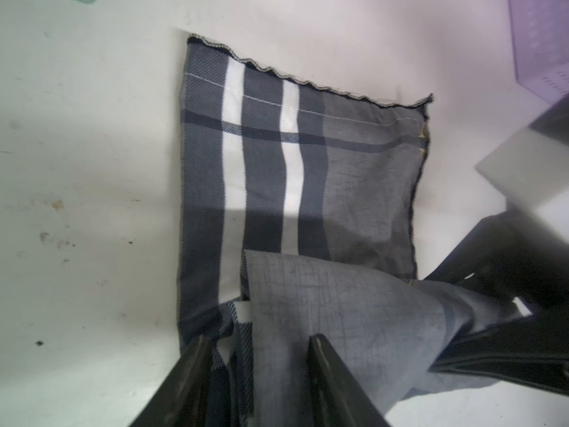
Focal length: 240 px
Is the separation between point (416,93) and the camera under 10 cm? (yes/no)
No.

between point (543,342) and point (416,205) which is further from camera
Point (416,205).

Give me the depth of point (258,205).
About 15.7 cm.

